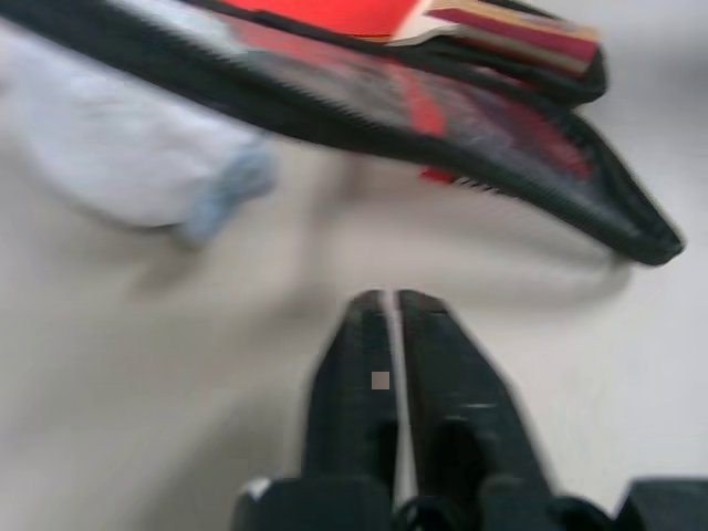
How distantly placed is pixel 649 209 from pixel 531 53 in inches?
3.73

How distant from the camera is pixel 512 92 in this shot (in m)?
0.191

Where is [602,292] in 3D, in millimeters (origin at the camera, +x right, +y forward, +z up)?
(94, 164, -10)

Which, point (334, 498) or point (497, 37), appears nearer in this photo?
point (334, 498)

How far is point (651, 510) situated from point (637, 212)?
134 millimetres

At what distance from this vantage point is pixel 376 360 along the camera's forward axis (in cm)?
7.2

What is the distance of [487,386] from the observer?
0.069m

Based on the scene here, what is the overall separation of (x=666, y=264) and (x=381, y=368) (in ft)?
0.520

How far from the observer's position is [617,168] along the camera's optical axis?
16.6 centimetres

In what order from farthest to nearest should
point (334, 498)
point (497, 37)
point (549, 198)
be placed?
point (497, 37) > point (549, 198) > point (334, 498)

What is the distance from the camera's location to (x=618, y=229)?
150 millimetres

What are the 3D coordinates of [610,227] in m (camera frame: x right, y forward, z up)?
(0.089, 0.149, 0.014)

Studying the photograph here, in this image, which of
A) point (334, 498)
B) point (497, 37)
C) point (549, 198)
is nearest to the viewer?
point (334, 498)

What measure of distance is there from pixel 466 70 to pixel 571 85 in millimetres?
57

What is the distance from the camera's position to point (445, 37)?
0.671 feet

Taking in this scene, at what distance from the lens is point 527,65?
0.675 feet

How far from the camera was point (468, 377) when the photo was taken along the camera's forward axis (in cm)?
7.0

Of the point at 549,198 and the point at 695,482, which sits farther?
the point at 549,198

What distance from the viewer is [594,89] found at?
0.210 metres

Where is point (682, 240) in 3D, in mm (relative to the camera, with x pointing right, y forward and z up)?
(121, 159, 10)

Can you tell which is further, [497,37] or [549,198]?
[497,37]

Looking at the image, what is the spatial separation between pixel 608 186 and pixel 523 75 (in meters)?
0.077
